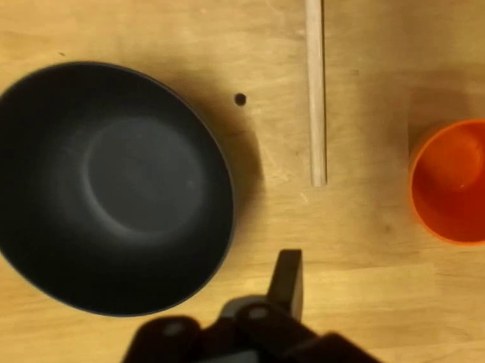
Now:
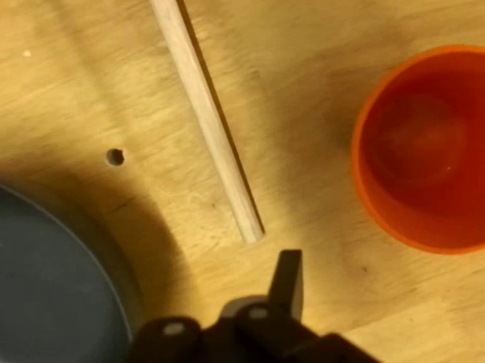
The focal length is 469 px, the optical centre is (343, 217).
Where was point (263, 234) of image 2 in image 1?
[326, 183]
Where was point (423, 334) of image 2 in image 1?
[413, 285]
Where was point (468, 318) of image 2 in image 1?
[447, 283]
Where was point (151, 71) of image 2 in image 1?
[285, 48]
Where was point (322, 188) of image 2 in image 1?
[376, 163]
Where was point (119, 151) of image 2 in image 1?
[244, 96]
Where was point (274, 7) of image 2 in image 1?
[383, 30]
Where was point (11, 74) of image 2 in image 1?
[188, 21]
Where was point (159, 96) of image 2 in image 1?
[284, 67]
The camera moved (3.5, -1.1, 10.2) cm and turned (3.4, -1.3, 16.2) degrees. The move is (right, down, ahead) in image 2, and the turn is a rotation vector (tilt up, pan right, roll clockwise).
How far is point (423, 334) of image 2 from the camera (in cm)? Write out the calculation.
Same point in image 1: (413, 285)
Lens distortion: small
With the camera's turn undone = (413, 285) rotated by (-3.4, 1.3, -16.2) degrees = (445, 290)
Parallax in y = 290 - 334 = -44 px
Pixels from centre = 290 - 217 = 73 px
Depth = (focal length × move down - pixels from centre × move ahead) / parallax = (469 × (-1.1) - 73 × 10.2) / (-44) = (-515.9 - 744.6) / (-44) = -1260.5 / (-44) = 28.6 cm
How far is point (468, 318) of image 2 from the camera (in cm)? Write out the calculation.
Same point in image 1: (447, 283)
Lens distortion: small
With the camera's turn undone = (447, 283) rotated by (-3.4, 1.3, -16.2) degrees = (477, 278)
Parallax in y = 278 - 318 = -40 px
Pixels from centre = 278 - 217 = 61 px
Depth = (focal length × move down - pixels from centre × move ahead) / parallax = (469 × (-1.1) - 61 × 10.2) / (-40) = (-515.9 - 622.2) / (-40) = -1138.1 / (-40) = 28.5 cm
